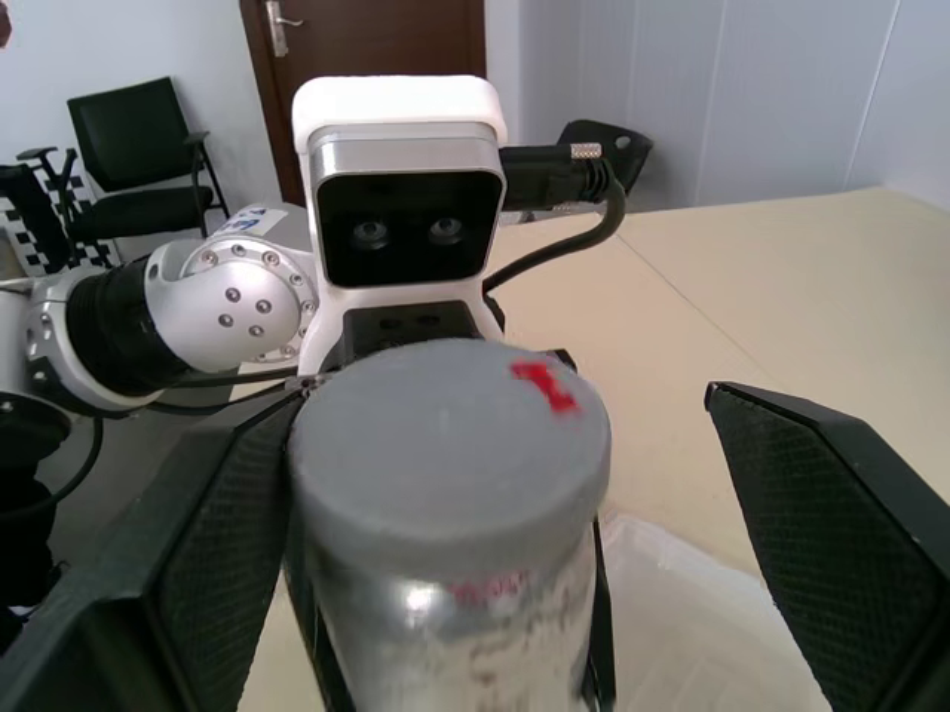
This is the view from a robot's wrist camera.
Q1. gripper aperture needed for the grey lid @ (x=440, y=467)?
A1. 0.044 m

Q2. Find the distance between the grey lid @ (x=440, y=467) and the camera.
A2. 0.075 m

